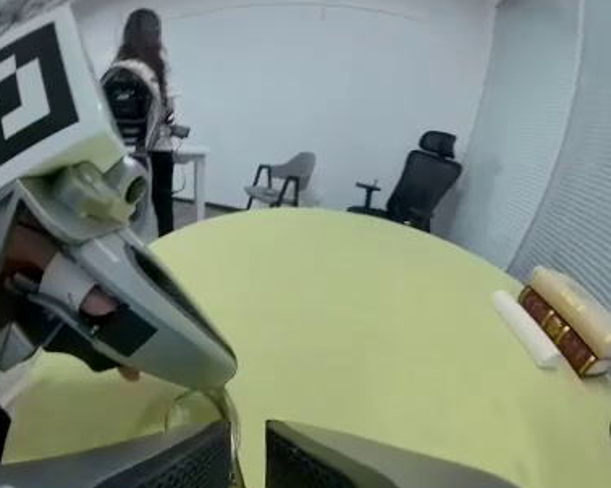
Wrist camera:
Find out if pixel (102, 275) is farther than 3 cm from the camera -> Yep
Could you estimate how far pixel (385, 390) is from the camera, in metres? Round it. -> Roughly 0.20 m
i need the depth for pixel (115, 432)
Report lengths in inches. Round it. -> Roughly 4 in
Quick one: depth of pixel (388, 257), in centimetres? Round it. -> Roughly 49 cm
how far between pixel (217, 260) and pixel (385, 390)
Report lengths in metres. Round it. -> Roughly 0.27 m
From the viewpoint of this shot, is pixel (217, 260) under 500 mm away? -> Yep
